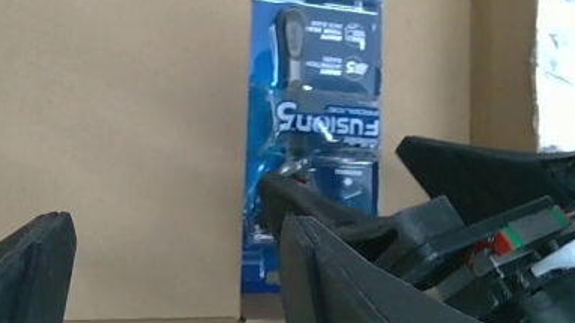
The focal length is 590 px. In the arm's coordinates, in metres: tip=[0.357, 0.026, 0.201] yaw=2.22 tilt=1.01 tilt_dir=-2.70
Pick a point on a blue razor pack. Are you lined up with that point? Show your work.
Blue razor pack: at (316, 23)
Spot straight below the gripper: (102, 222)
Gap right in the picture ~ 0.140 m
Gap up in the picture ~ 0.123 m
Picture right, in the arm's axes = (cos(yaw), sin(yaw)) = (cos(2.22), sin(2.22)) = (-0.605, 0.797)
Picture up, in the arm's axes = (-sin(yaw), cos(yaw)) = (-0.797, -0.605)
Move = gap right * picture right + gap up * picture up = 0.140 * (-0.605, 0.797) + 0.123 * (-0.797, -0.605) = (-0.183, 0.037) m
New position = tip + move = (0.357, 0.026) + (-0.183, 0.037) = (0.174, 0.063) m
Distance to move = sqrt((-0.183)**2 + 0.037**2) = 0.187 m
Lined up (within 0.02 m)? 0.187 >= 0.02, so no
